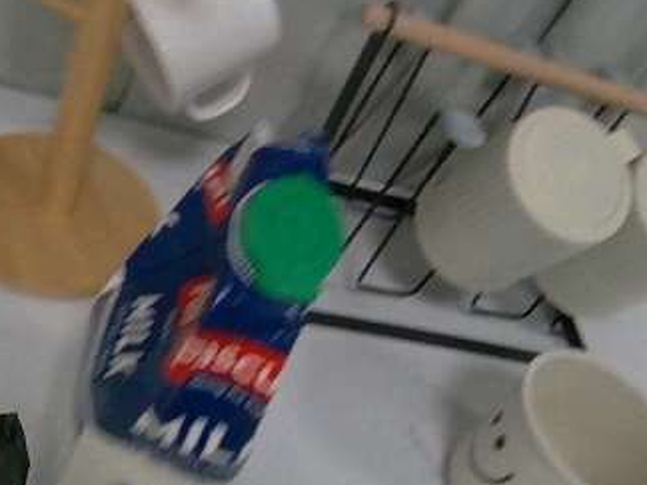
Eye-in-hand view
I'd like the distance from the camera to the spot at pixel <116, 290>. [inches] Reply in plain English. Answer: The spot at pixel <116, 290> appears at a camera distance of 11.9 inches.
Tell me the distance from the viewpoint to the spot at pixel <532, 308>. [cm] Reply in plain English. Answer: From the lens, the spot at pixel <532, 308> is about 54.3 centimetres away.
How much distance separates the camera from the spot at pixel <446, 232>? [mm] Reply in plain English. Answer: The range from the camera to the spot at pixel <446, 232> is 448 millimetres.
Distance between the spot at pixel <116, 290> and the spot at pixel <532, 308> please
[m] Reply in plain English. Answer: Straight-line distance, the spot at pixel <116, 290> to the spot at pixel <532, 308>: 0.325 metres.
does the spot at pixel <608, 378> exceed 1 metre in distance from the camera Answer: No.
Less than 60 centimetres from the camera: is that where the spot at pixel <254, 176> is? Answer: Yes.
